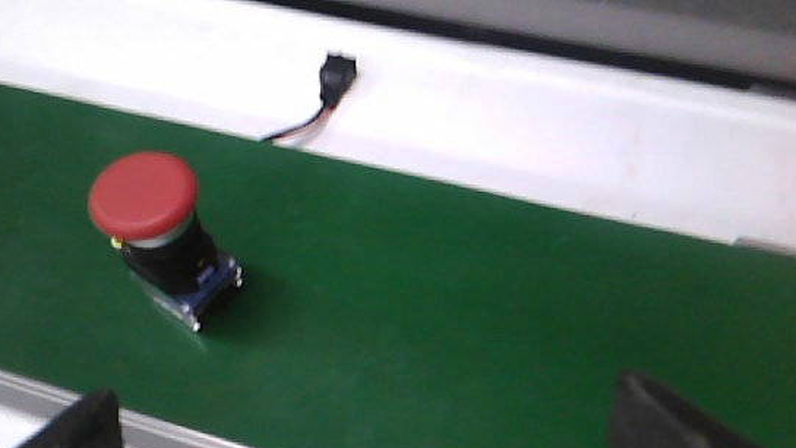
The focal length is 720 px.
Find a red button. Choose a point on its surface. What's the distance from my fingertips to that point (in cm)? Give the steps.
Where the fingertips would meet: at (378, 438), depth ~ 11.7 cm
Red button: at (145, 192), depth ~ 24.5 cm
Forward = object depth - fingertip depth = 24.5 - 11.7 = 12.8 cm
Right of the fingertips ~ -7.6 cm
Down from the fingertips ~ -4.8 cm
Total distance = sqrt(forward**2 + right**2 + down**2) = sqrt(12.8**2 + (-7.6)**2 + (-4.8)**2) = 15.6 cm
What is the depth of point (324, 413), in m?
0.28
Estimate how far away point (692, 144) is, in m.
0.43
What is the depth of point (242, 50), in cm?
49.4
